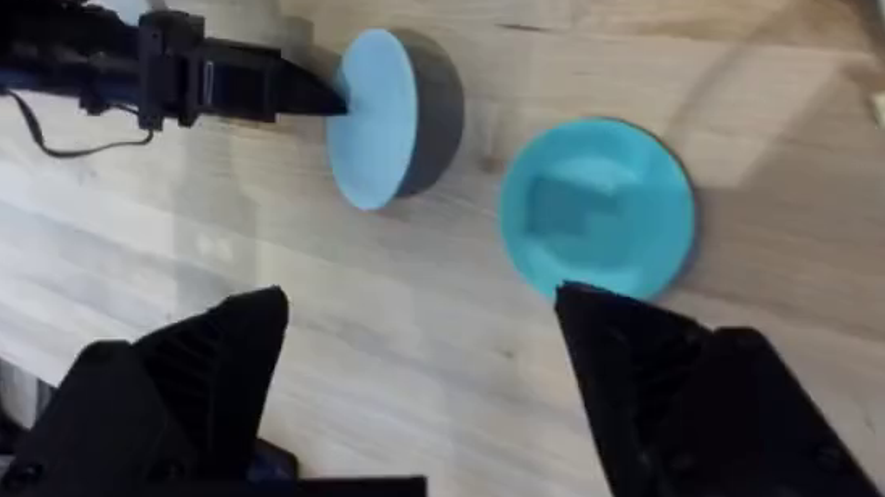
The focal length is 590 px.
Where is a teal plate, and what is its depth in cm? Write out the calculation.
Pixel: (598, 215)
Endpoints: (499, 206), (695, 210)
Apparent size = √((695 - 499)² + (210 - 206)²) = 196 px
Actual size ≈ 11.4 cm
Depth = focal length × actual size / apparent size = 590 × 11.4 / 196 = 34.3 cm
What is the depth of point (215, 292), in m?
0.542
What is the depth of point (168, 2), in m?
0.484
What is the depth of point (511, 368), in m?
0.412
